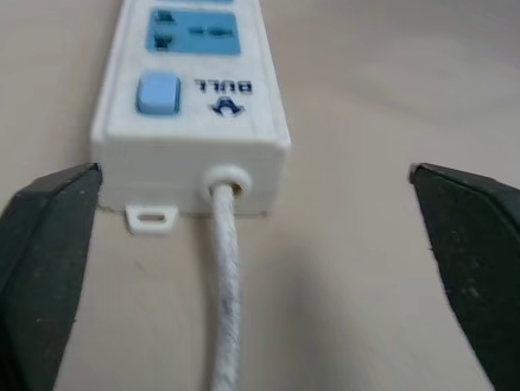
| the blue switch camera depth | 13.8 centimeters. |
| the blue switch span across | 1.2 centimeters. |
